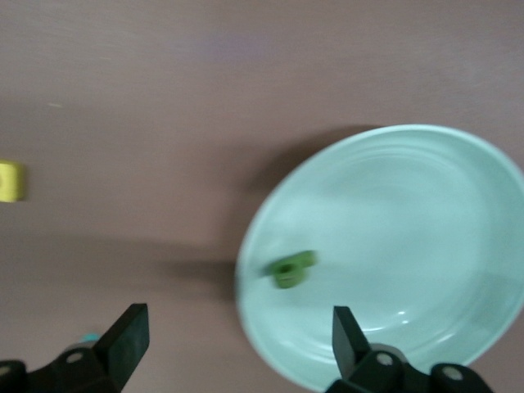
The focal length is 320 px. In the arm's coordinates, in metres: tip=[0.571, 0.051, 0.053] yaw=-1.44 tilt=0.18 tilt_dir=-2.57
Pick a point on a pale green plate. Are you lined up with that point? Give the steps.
Pale green plate: at (408, 212)
Where the gripper would land: (241, 279)
Offset right in the picture ≈ 0.113 m
Offset up in the picture ≈ 0.033 m
Picture right, in the arm's axes = (cos(yaw), sin(yaw)) = (cos(-1.44), sin(-1.44)) = (0.130, -0.991)
Picture up, in the arm's axes = (-sin(yaw), cos(yaw)) = (0.991, 0.130)
Move = offset right · picture right + offset up · picture up = 0.113 · (0.130, -0.991) + 0.033 · (0.991, 0.130) = (0.047, -0.108) m
New position = tip + move = (0.571, 0.051) + (0.047, -0.108) = (0.618, -0.057) m
Length of the move = √(0.047² + (-0.108)²) = 0.118 m
Lined up (within 0.02 m)? 0.118 ≥ 0.02, so no
